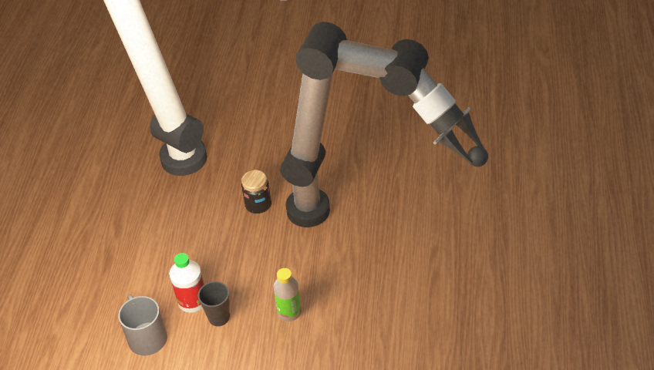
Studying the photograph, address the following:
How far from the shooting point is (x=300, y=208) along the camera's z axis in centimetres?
223.4

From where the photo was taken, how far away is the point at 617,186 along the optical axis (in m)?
2.282

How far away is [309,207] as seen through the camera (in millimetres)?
2227

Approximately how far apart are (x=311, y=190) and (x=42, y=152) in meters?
0.760

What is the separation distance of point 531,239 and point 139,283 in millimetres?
899

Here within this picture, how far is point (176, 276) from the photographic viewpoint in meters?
2.027

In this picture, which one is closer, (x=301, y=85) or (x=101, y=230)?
(x=301, y=85)

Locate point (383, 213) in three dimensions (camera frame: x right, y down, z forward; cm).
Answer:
(13.4, 6.8, 226.5)

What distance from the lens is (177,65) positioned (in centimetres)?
267.7

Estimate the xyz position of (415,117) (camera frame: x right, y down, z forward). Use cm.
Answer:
(22.9, -17.5, 248.2)

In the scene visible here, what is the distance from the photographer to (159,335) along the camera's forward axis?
6.604 ft

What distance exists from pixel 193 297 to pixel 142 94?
29.81 inches

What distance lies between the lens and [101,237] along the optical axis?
226.5 centimetres

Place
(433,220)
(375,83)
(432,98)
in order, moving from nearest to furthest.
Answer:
(432,98) < (433,220) < (375,83)

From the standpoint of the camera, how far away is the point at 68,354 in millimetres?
2047

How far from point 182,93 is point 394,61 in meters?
0.877

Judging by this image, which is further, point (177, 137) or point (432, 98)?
point (177, 137)
